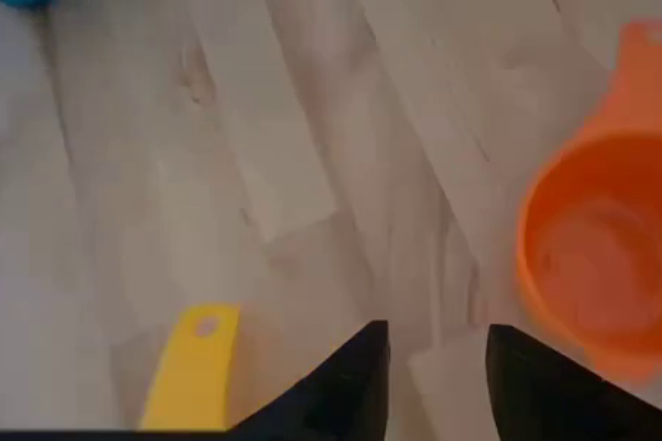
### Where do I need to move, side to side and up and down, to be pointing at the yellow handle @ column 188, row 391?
100 millimetres to the left, 61 millimetres down

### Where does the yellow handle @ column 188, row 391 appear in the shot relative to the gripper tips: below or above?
Below

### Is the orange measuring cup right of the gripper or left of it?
Right

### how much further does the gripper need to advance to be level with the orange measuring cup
102 millimetres

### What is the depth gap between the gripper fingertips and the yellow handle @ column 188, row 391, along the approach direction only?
68 millimetres

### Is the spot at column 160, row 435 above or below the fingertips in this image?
Below

